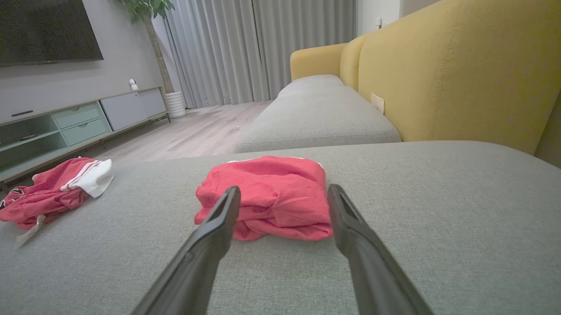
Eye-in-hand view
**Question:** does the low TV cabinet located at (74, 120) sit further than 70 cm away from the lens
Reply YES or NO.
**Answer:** YES

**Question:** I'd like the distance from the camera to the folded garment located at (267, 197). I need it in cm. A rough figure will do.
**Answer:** Roughly 21 cm from the viewpoint.

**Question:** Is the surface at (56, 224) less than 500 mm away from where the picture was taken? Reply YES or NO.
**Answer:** YES

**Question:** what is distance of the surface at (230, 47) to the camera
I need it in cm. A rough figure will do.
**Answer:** The surface at (230, 47) sits about 354 cm away.

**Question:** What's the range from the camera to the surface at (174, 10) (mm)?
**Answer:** 3401 mm.

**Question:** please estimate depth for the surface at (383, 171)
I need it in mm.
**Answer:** 341 mm.

